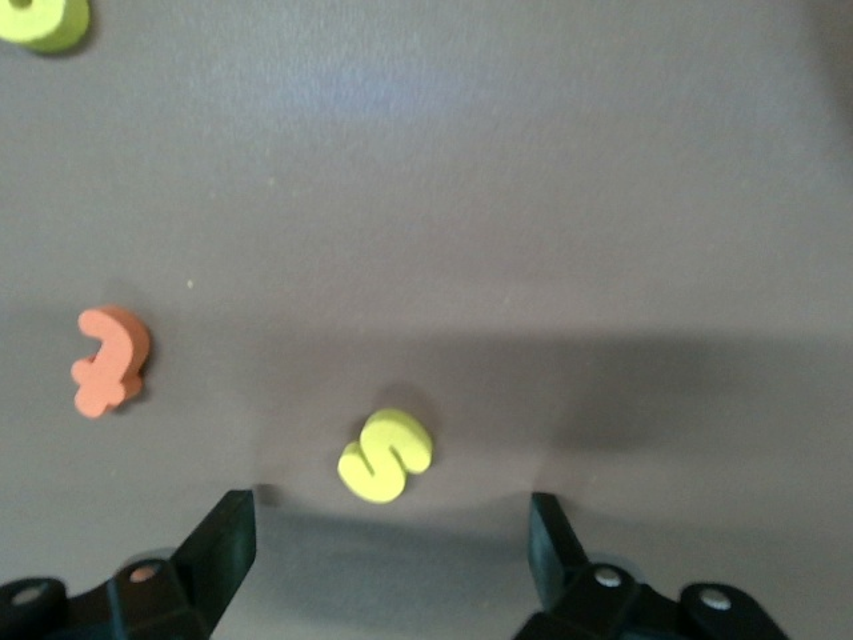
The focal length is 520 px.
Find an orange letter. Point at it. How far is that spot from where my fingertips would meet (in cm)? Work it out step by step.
Where the fingertips would meet: at (395, 509), depth ≈ 16.4 cm
Orange letter: at (105, 356), depth ≈ 14.2 cm
Ahead = object depth - fingertip depth = 14.2 - 16.4 = -2.2 cm
Right of the fingertips ≈ -7.9 cm
Down from the fingertips ≈ -5.0 cm
Distance = sqrt(ahead^2 + right^2 + down^2) = sqrt((-2.2)^2 + (-7.9)^2 + (-5.0)^2) = 9.6 cm
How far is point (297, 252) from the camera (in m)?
0.139
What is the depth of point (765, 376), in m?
0.134
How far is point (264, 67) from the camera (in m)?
0.131
